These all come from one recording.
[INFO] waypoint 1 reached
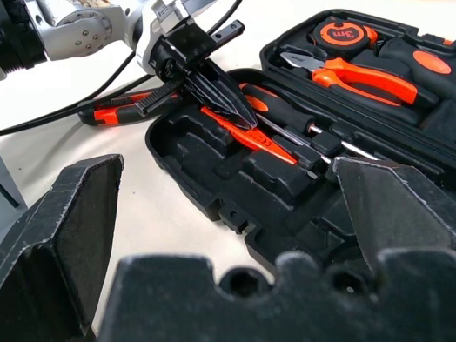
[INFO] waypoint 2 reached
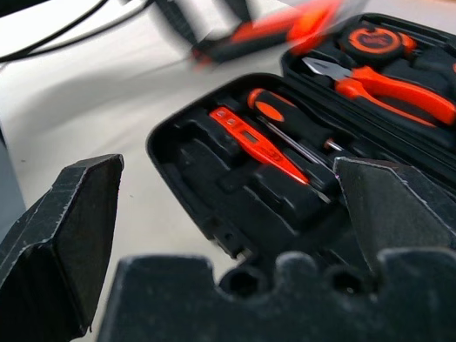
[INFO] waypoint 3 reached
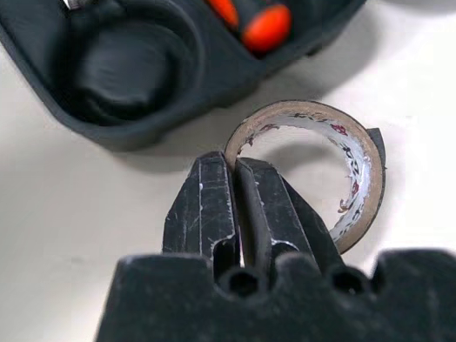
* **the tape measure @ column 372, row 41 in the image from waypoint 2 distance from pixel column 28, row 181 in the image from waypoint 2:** 33.3 centimeters
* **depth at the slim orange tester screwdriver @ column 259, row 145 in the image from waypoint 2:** 25.6 centimeters
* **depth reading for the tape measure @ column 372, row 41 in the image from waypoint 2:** 31.6 centimeters
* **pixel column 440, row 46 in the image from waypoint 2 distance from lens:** 30.6 centimeters
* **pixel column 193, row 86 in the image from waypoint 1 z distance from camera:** 29.2 centimeters
